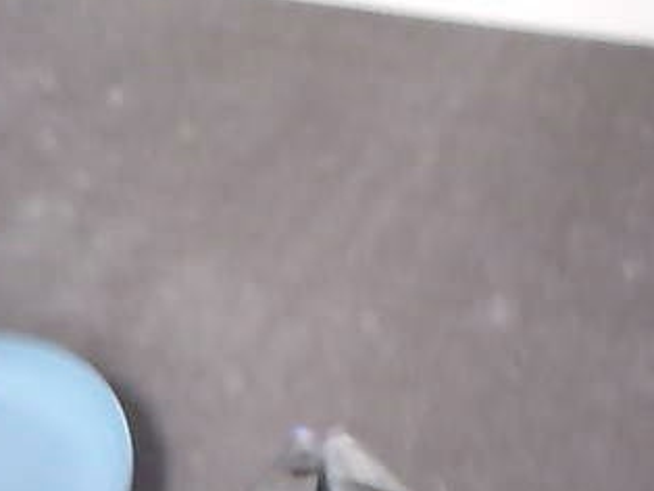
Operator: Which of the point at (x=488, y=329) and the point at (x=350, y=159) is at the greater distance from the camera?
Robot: the point at (x=350, y=159)
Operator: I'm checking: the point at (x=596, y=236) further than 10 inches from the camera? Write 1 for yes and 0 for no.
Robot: 1
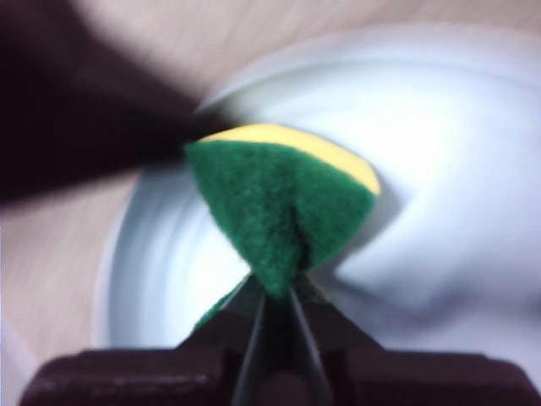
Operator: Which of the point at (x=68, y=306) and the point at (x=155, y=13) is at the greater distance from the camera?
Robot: the point at (x=155, y=13)
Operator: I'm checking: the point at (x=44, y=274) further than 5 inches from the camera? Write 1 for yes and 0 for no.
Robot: 1
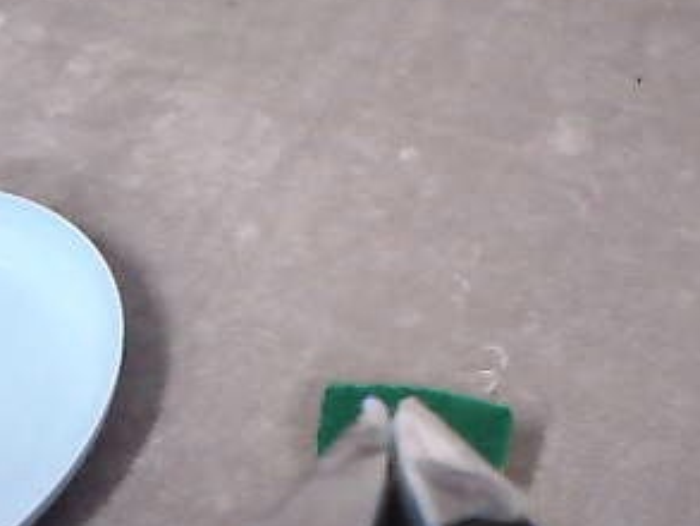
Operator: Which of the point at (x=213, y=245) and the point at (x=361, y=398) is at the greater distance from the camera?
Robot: the point at (x=213, y=245)
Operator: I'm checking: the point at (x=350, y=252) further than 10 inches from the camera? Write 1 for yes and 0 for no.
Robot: 1
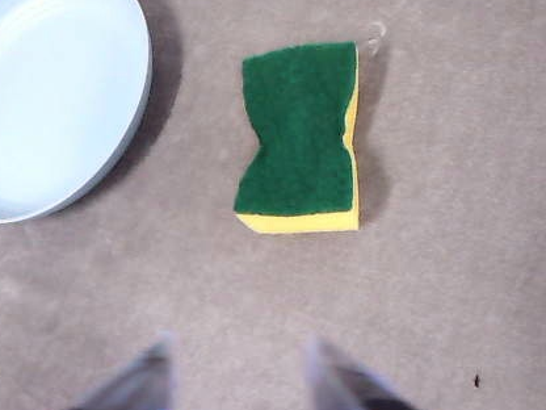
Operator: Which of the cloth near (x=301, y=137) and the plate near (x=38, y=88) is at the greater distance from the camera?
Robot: the plate
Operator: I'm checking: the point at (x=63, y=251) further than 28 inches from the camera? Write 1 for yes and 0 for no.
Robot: 0
